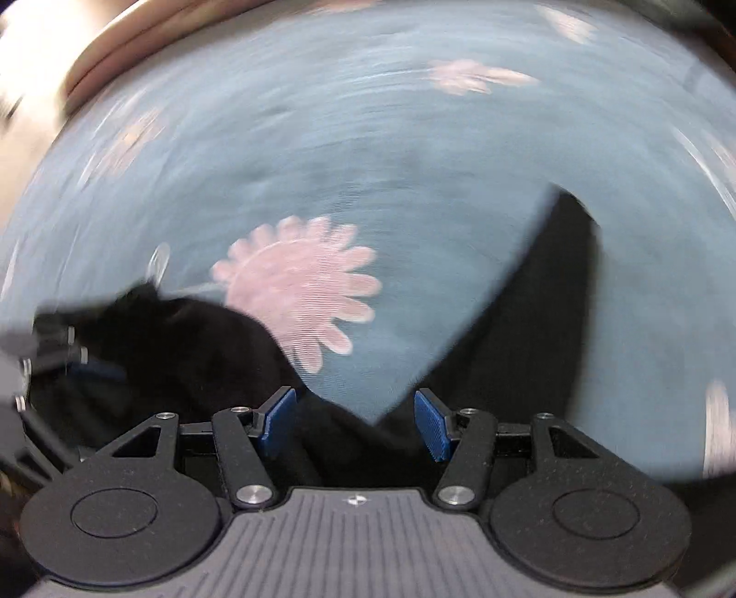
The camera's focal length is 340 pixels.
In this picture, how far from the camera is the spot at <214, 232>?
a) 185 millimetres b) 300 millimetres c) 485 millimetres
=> b) 300 millimetres
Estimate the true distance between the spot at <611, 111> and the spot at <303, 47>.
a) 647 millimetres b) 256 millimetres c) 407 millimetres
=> c) 407 millimetres
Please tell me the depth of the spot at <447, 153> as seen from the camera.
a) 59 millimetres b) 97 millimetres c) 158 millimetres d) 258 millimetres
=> d) 258 millimetres
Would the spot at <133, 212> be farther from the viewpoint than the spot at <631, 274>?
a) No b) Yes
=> b) Yes
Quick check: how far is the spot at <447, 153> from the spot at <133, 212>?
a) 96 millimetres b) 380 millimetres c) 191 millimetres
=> b) 380 millimetres
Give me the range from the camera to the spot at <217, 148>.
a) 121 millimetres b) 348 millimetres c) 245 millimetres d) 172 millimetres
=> b) 348 millimetres
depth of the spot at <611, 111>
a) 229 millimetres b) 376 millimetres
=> a) 229 millimetres
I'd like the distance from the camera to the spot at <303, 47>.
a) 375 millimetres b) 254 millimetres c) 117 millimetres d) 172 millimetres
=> a) 375 millimetres
